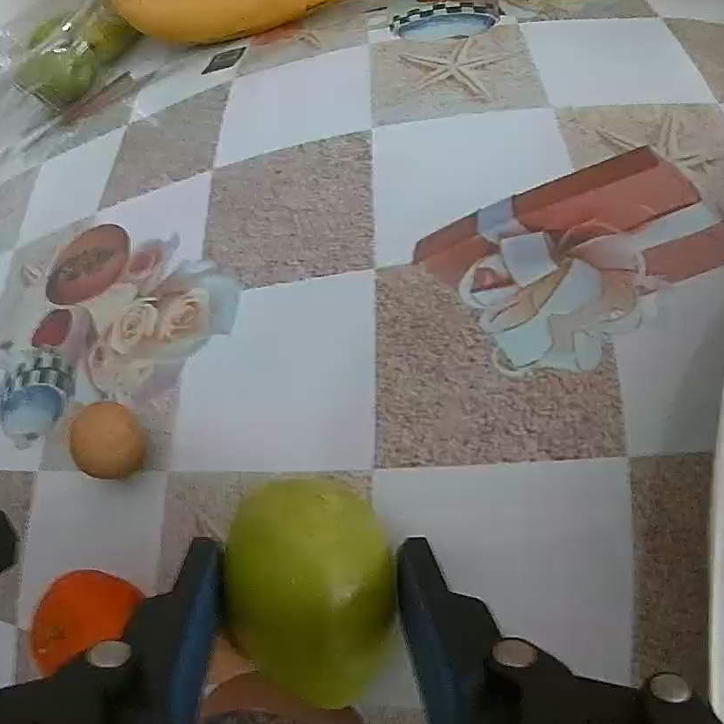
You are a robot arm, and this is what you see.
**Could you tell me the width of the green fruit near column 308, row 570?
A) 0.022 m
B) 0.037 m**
B) 0.037 m

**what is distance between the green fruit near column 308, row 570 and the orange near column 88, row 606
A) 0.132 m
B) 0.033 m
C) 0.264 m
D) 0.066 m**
D) 0.066 m

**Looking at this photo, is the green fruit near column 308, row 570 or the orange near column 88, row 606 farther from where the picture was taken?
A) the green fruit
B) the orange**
B) the orange

